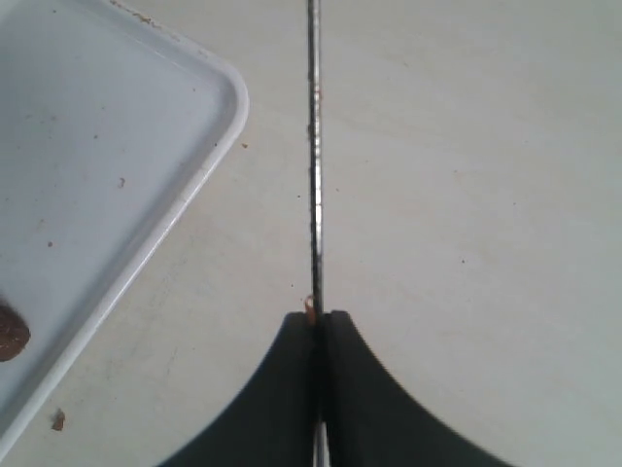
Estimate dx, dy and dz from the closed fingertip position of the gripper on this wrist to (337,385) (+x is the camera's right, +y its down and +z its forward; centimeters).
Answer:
(0.3, -0.4, -3.6)

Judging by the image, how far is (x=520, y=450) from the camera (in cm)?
21.9

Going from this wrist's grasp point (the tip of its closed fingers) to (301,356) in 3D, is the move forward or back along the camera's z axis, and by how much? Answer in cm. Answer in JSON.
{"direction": "back", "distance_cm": 2.7}

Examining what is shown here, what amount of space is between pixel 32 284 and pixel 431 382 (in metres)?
0.214

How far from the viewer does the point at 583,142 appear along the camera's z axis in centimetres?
25.3

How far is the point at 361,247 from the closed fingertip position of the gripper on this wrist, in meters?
0.133

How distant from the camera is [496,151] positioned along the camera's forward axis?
0.256 metres

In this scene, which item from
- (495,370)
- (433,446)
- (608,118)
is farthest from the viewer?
(608,118)

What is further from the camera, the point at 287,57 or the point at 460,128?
the point at 287,57

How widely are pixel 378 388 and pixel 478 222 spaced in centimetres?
18.4

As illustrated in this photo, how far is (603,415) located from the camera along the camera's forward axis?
8.61 inches

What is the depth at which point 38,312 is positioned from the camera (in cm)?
25.7

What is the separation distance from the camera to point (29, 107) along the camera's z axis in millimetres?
289

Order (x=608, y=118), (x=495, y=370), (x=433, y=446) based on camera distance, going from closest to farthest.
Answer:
1. (x=433, y=446)
2. (x=495, y=370)
3. (x=608, y=118)

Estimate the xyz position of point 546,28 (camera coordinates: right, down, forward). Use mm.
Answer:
(134, -105, 273)

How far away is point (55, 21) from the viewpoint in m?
0.303

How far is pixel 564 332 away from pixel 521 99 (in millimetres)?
123

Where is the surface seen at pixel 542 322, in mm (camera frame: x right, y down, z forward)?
(112, 52, 232)

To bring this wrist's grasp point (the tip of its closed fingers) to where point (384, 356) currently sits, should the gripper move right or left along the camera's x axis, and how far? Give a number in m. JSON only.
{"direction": "right", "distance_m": 0.035}

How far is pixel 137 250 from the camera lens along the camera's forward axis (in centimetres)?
25.4

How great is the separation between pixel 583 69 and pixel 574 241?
9.7 cm

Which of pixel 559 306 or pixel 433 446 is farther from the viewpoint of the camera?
pixel 559 306

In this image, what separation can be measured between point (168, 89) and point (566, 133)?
8.74 inches

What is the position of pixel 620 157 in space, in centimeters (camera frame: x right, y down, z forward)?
(16.0, -2.9, 24.9)

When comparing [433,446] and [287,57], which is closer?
[433,446]

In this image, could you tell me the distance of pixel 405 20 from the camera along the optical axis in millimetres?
283

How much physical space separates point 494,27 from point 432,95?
0.055 m
